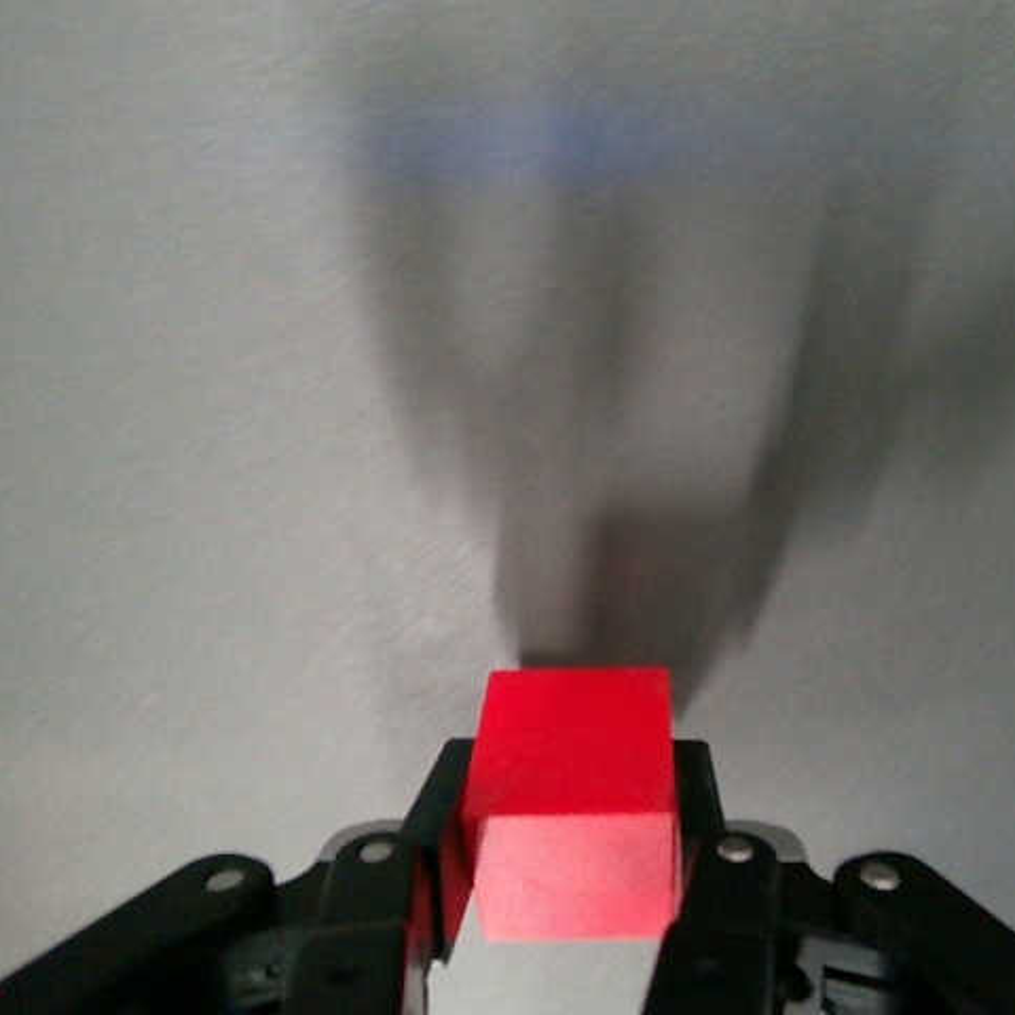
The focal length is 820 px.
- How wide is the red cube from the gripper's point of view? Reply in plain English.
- It's about 1.3 inches across.
